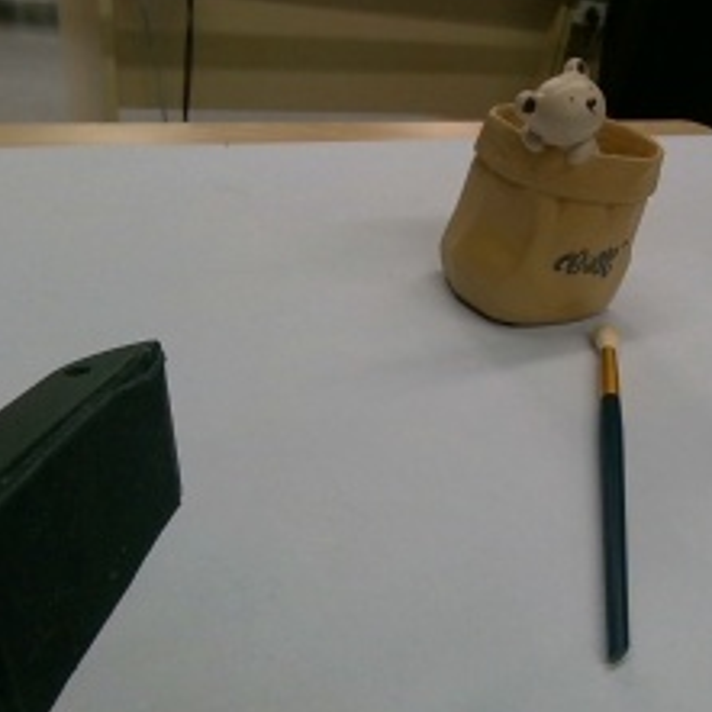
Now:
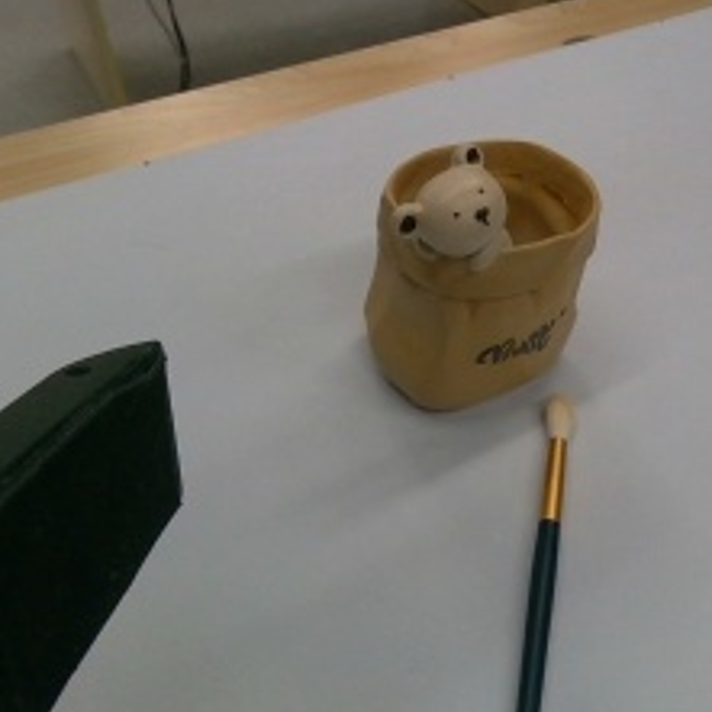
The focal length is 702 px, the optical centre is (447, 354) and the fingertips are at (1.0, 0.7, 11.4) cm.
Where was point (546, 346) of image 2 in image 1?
[608, 275]
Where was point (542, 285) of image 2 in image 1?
[617, 202]
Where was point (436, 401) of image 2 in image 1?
[508, 312]
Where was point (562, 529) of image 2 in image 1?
[622, 416]
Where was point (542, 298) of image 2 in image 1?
[614, 217]
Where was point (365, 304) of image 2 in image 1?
[443, 237]
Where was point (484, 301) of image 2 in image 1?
[571, 202]
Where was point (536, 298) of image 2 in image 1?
[610, 215]
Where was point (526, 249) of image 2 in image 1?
[612, 159]
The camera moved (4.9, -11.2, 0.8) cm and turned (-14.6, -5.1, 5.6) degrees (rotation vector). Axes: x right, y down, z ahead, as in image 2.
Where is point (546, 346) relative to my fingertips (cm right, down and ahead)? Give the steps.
Match in image 1: (608, 275)
Lens distortion: small
Without the rotation = (608, 275) rotated by (14.6, 5.1, -5.6) degrees = (670, 59)
Disparity in y = 59 - 346 = -287 px
Pixels from centre = 59 - 354 = -295 px
Depth = (focal length · move down - pixels from centre · move ahead) / disparity = (702 · (-11.2) - (-295) · 0.8) / (-287) = (-7862.4 - (-236)) / (-287) = -7626.4 / (-287) = 26.6 cm
Right of the camera = (x - centre x) · depth / focal length = (546 - 447) · 26.6 / 702 = 3.8 cm
Down from the camera = (y - centre y) · depth / focal length = (346 - 354) · 26.6 / 702 = -0.3 cm
Offset = (right, down, depth) - fingertips = (3.8, -0.3, 26.6) - (1.0, 0.7, 11.4) = (2.8, -1.0, 15.2) cm
Would the fingertips close on that exact spot? no
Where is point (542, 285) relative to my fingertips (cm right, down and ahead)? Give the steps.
Match in image 1: (617, 202)
Lens distortion: small
Without the rotation = (617, 202) rotated by (14.6, 5.1, -5.6) degrees = (678, -30)
Disparity in y = -30 - 285 = -315 px
Pixels from centre = -30 - 354 = -384 px
Depth = (focal length · move down - pixels from centre · move ahead) / disparity = (702 · (-11.2) - (-384) · 0.8) / (-315) = (-7862.4 - (-307.2)) / (-315) = -7555.2 / (-315) = 24.0 cm
Right of the camera = (x - centre x) · depth / focal length = (542 - 447) · 24.0 / 702 = 3.2 cm
Down from the camera = (y - centre y) · depth / focal length = (285 - 354) · 24.0 / 702 = -2.4 cm
Offset = (right, down, depth) - fingertips = (3.2, -2.4, 24.0) - (1.0, 0.7, 11.4) = (2.2, -3.1, 12.6) cm
Would the fingertips close on that exact spot? no
